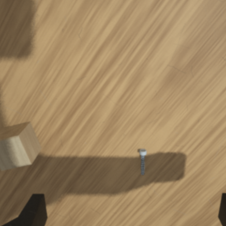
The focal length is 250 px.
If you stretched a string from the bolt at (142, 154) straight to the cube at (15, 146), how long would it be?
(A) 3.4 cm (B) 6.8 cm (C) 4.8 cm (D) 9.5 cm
D

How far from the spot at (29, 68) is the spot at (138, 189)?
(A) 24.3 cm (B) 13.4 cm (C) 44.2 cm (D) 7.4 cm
B

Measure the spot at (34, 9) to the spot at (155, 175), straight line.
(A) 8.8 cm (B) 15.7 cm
B

